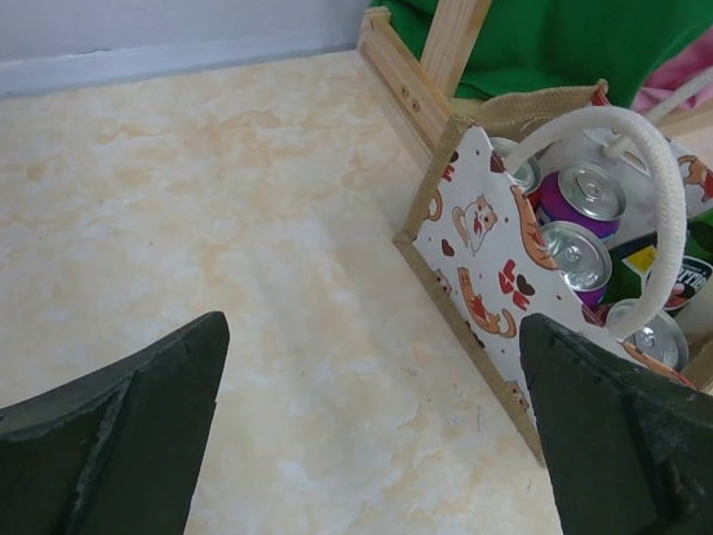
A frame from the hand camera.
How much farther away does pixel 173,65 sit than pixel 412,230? approx. 9.0 cm
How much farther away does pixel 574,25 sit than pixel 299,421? approx. 12.6 cm
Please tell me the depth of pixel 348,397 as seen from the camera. approx. 36.7 cm
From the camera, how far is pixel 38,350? approx. 34.7 cm
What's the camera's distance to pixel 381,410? approx. 36.7 cm
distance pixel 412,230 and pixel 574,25 approx. 26.8 cm
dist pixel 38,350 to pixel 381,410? approx. 24.1 cm
